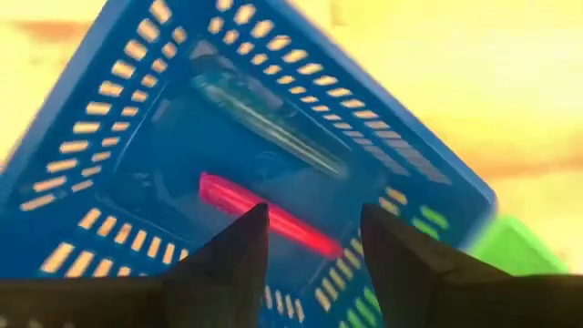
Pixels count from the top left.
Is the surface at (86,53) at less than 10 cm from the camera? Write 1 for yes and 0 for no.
1
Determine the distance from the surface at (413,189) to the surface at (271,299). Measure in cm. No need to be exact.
The distance is about 10 cm.
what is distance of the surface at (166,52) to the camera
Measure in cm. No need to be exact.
Approximately 12 cm.
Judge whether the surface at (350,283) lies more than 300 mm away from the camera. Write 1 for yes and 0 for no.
0
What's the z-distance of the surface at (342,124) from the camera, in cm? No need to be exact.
Estimated at 14 cm.
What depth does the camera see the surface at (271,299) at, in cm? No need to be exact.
16 cm from the camera.
